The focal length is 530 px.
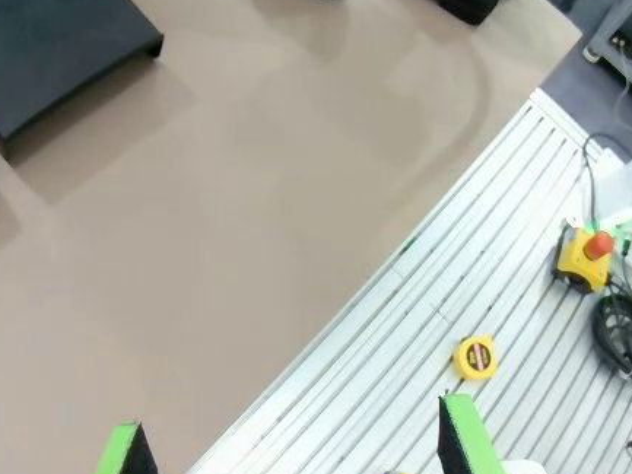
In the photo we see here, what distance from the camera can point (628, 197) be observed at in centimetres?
78.4

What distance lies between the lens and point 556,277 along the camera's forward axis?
797 millimetres

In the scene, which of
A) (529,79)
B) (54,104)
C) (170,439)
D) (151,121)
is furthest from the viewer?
(529,79)

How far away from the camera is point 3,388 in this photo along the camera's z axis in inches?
16.88

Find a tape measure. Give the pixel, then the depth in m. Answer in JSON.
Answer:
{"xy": [476, 356], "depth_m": 0.693}

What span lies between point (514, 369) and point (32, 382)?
62.6 cm

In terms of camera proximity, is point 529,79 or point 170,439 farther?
point 529,79

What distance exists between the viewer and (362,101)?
0.66m

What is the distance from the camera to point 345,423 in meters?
0.64

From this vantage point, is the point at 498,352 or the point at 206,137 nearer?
the point at 206,137

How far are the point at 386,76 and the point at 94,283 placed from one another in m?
0.45

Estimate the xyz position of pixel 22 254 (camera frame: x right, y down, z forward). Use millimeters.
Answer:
(-299, 14, 484)

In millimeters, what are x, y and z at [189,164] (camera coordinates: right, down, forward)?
(-139, -81, 569)

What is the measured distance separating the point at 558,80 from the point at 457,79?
1816mm

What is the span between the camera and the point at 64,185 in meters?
0.52

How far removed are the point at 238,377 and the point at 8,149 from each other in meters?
0.35

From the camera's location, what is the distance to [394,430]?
64.5cm

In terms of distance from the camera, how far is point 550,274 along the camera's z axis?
31.39 inches
